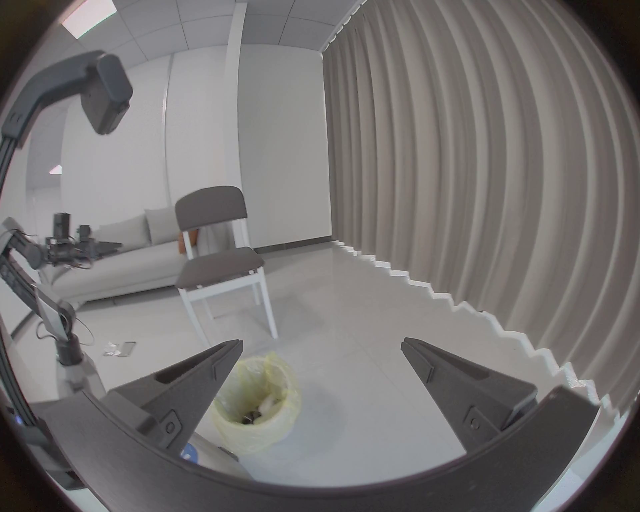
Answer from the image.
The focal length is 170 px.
Let me know the depth of the point at column 425, row 116.
84.0 centimeters.
Does the point at column 324, row 325 or the point at column 329, row 150 sit farther from the camera?
The point at column 329, row 150.
Which of these is closer to the viewer: the point at column 211, row 203 or the point at column 421, row 228?
The point at column 211, row 203.
